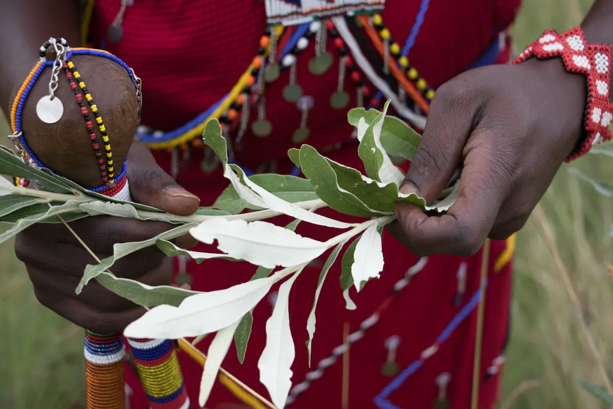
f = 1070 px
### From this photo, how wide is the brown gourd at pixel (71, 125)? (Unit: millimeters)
approximately 65mm

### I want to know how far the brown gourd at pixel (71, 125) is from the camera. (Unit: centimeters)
approximately 55.7cm

